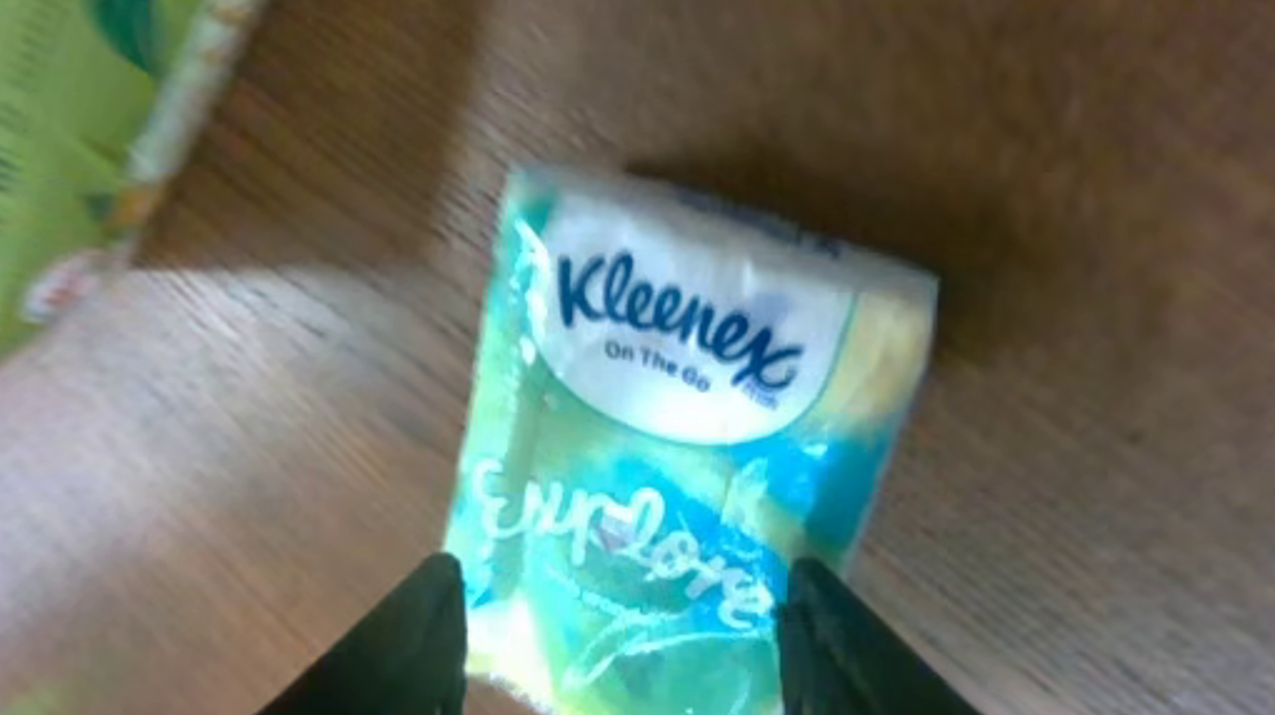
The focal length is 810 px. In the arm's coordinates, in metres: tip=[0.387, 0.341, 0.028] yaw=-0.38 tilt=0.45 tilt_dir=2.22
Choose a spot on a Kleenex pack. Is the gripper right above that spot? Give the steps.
Kleenex pack: pixel (678, 453)
Spot straight below the gripper: (629, 582)
Error right in the image ≈ 0.005 m
Error up in the image ≈ 0.016 m
Image right, in the arm's axes = (cos(yaw), sin(yaw)) = (cos(-0.38), sin(-0.38)) = (0.929, -0.371)
Image up, in the arm's axes = (-sin(yaw), cos(yaw)) = (0.371, 0.929)
Move = error right × image right + error up × image up = 0.005 × (0.929, -0.371) + 0.016 × (0.371, 0.929) = (0.011, 0.013) m
New position = tip + move = (0.387, 0.341) + (0.011, 0.013) = (0.398, 0.354) m
Length of the move = √(0.011² + 0.013²) = 0.017 m
Lined up (within 0.02 m)? 0.017 < 0.02, so yes
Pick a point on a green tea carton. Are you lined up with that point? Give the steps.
Green tea carton: pixel (1, 78)
Spot straight below the gripper: (629, 582)
Error right in the image ≈ -0.085 m
Error up in the image ≈ 0.060 m
Image right, in the arm's axes = (cos(yaw), sin(yaw)) = (cos(-0.38), sin(-0.38)) = (0.929, -0.371)
Image up, in the arm's axes = (-sin(yaw), cos(yaw)) = (0.371, 0.929)
Move = error right × image right + error up × image up = -0.085 × (0.929, -0.371) + 0.060 × (0.371, 0.929) = (-0.057, 0.087) m
New position = tip + move = (0.387, 0.341) + (-0.057, 0.087) = (0.330, 0.428) m
Length of the move = √((-0.057)² + 0.087²) = 0.104 m
Lined up (within 0.02 m)? 0.104 ≥ 0.02, so no
